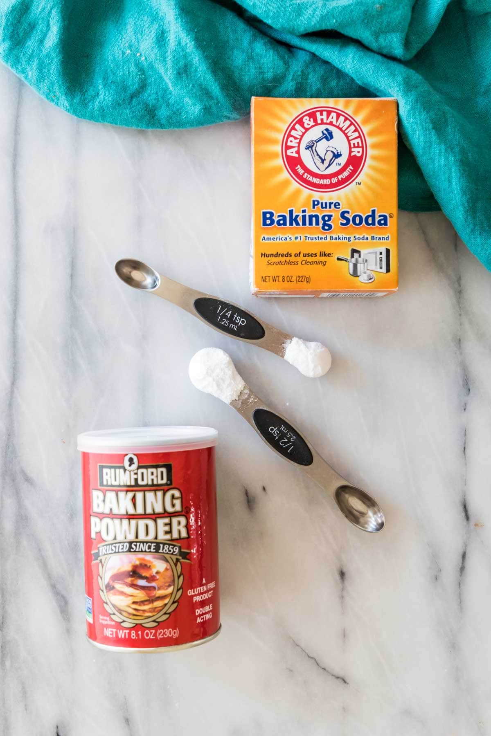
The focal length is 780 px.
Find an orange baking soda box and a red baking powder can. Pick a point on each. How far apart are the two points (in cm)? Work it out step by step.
Orange baking soda box: at (324, 197), depth ≈ 41.5 cm
Red baking powder can: at (150, 537), depth ≈ 37.1 cm
Offset across the image ≈ 19.3 cm
Depth offset = 41.5 - 37.1 = 4.4 cm
Distance = √(offset across the image² + depth offset²) = √(19.3² + 4.4²) = 19.8 cm
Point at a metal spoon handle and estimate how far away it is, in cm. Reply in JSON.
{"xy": [223, 316], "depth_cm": 42.7}
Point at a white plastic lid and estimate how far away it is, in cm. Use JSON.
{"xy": [147, 438], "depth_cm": 37.2}
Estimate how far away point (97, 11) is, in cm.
43.6
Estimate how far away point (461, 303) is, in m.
0.448
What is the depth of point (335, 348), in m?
0.444
